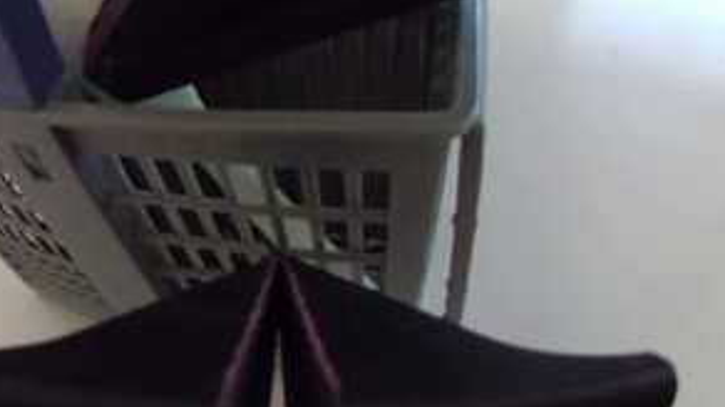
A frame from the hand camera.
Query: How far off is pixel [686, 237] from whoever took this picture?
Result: I'd say 7.8 inches.
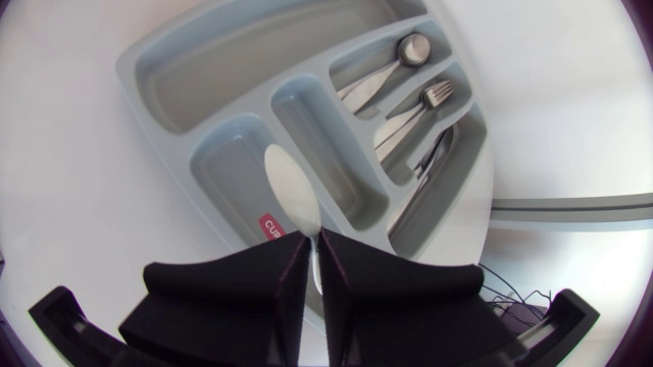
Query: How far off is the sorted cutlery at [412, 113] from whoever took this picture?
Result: I'd say 10.2 inches.
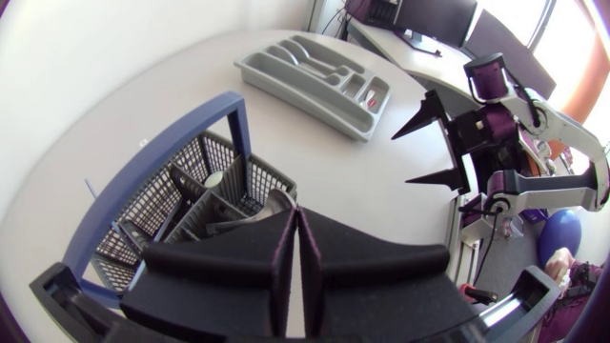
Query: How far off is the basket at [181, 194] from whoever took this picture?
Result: I'd say 10.0 inches.
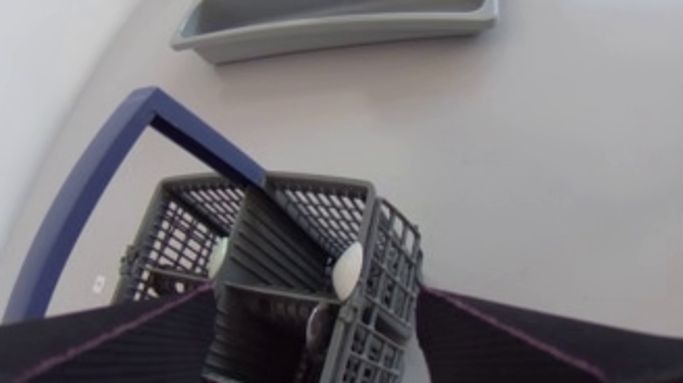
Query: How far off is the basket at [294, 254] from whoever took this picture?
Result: I'd say 11.3 inches.
